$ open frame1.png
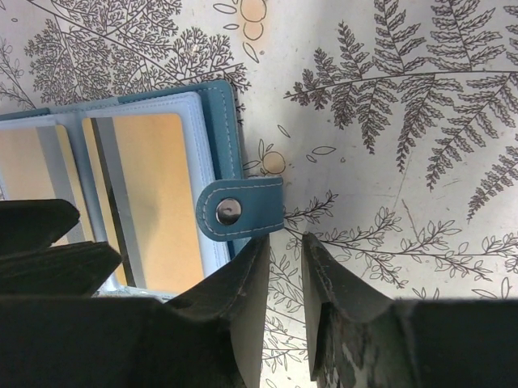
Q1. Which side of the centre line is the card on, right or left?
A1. left

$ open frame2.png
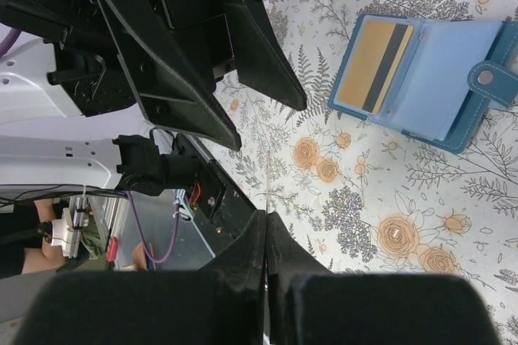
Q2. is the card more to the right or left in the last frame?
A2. right

